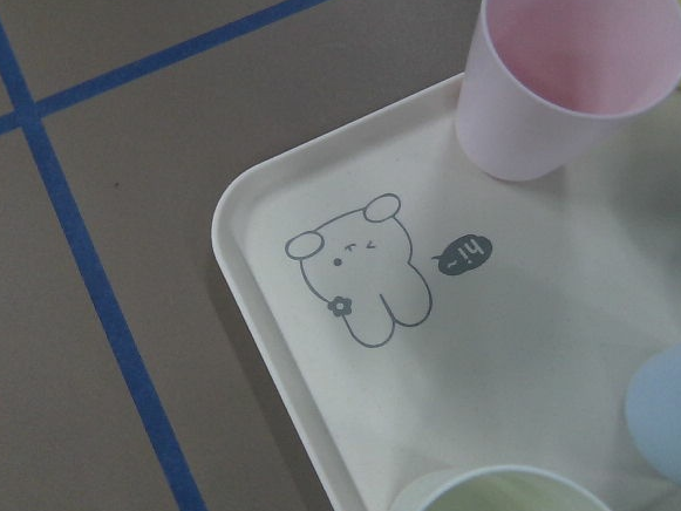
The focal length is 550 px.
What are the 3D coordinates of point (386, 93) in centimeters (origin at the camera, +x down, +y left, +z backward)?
(-8.4, -2.4, -28.0)

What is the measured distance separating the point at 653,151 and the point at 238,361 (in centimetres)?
22.8

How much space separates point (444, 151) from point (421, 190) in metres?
0.024

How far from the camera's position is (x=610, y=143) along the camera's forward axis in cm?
27.3

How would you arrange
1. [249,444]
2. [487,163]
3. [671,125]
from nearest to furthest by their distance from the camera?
[249,444]
[487,163]
[671,125]

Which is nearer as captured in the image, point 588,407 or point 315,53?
point 588,407

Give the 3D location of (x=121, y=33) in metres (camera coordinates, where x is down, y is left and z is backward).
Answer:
(-0.116, 0.114, -0.284)

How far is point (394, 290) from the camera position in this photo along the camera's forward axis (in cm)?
25.1

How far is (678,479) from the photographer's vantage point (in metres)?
0.212

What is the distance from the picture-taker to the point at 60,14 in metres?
0.286

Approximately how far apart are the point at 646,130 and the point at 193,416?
0.260 meters

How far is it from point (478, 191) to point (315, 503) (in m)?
0.159

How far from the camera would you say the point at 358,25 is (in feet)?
0.951

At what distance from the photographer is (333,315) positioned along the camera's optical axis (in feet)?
0.810

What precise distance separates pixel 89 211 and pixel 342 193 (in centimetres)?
12.0

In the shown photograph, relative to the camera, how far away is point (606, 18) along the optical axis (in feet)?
0.726

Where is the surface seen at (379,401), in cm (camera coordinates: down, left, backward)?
(6.3, -1.7, -23.8)

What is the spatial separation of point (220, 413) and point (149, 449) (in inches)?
1.28

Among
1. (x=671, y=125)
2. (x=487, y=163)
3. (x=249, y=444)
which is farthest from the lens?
(x=671, y=125)

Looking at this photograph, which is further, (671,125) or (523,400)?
(671,125)

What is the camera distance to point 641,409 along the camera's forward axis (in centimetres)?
22.0

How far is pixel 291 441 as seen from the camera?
0.766 feet
